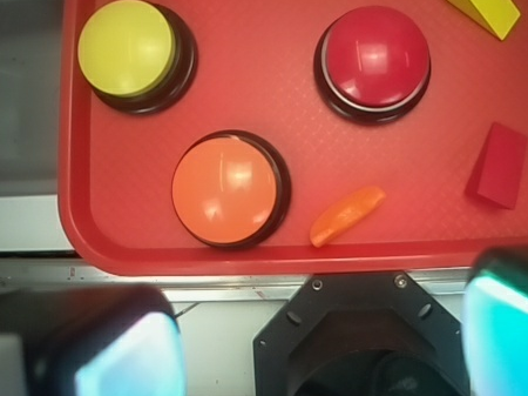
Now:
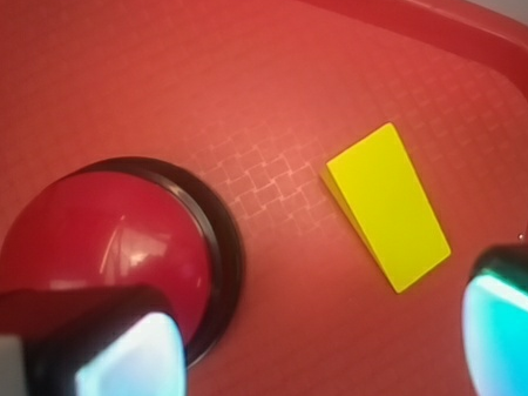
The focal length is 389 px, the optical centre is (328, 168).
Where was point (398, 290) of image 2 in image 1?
[501, 39]
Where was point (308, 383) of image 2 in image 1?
[473, 98]
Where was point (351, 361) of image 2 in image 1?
[490, 81]
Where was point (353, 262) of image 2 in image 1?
[474, 34]
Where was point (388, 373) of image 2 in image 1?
[510, 82]
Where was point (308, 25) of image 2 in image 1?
out of view
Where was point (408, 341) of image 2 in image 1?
[514, 64]
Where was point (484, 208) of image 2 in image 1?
out of view
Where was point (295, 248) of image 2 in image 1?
[443, 36]
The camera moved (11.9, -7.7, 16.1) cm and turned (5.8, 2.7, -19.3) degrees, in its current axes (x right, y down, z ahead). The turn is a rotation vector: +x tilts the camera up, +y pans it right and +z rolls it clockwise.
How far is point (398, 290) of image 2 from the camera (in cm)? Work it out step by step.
In image 1: (501, 39)
Lens distortion: small
Corrected for the turn = (501, 39) rotated by (-5.8, -2.7, 19.3) degrees = (501, 141)
Shift in y = 141 − 290 = -149 px
Pixels from centre = 141 − 168 = -27 px
Depth = (focal length × move down − pixels from centre × move ahead) / shift = (389 × (-7.7) − (-27) × 16.1) / (-149) = (-2995.3 − (-434.7)) / (-149) = -2560.6 / (-149) = 17.2 cm
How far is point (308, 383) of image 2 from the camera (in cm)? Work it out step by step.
In image 1: (473, 98)
Lens distortion: small
Corrected for the turn = (473, 98) rotated by (-5.8, -2.7, 19.3) degrees = (460, 186)
Shift in y = 186 − 383 = -197 px
Pixels from centre = 186 − 168 = 18 px
Depth = (focal length × move down − pixels from centre × move ahead) / shift = (389 × (-7.7) − 18 × 16.1) / (-197) = (-2995.3 − 289.8) / (-197) = -3285.1 / (-197) = 16.7 cm
